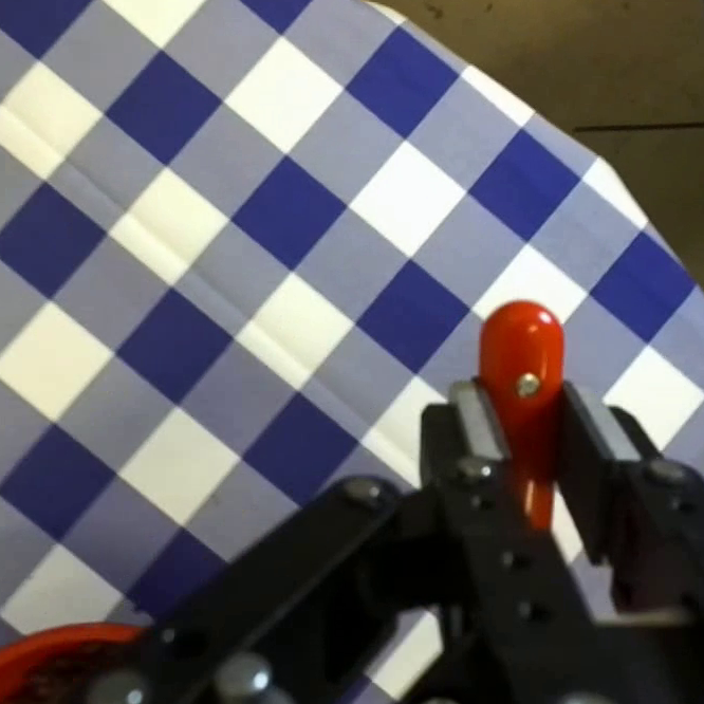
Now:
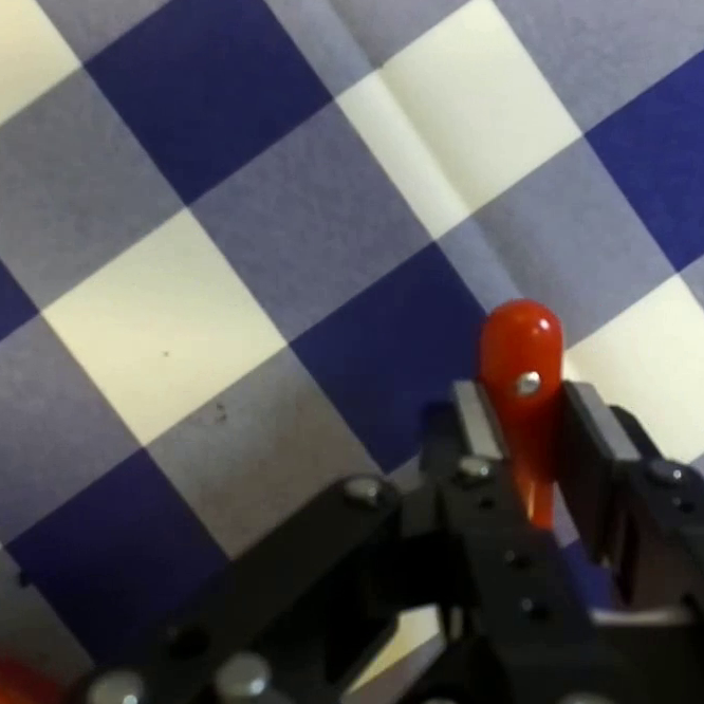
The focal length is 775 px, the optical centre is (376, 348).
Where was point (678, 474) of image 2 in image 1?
on the gripper
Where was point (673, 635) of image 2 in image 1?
on the gripper
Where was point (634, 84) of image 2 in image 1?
[377, 305]
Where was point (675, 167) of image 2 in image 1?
[407, 337]
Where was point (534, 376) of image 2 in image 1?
moved
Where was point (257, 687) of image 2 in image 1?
on the gripper
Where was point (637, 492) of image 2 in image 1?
on the gripper
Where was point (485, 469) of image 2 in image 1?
on the gripper
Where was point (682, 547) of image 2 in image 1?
on the gripper
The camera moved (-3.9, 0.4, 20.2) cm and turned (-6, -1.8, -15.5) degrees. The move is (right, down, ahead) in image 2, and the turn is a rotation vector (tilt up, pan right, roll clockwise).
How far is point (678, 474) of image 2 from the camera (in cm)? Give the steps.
Match in image 1: it moves with the camera, so can't triangulate
Depth by eye ≈ 12.9 cm
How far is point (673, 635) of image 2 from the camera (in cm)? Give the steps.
Match in image 1: it moves with the camera, so can't triangulate
Depth by eye ≈ 9.5 cm
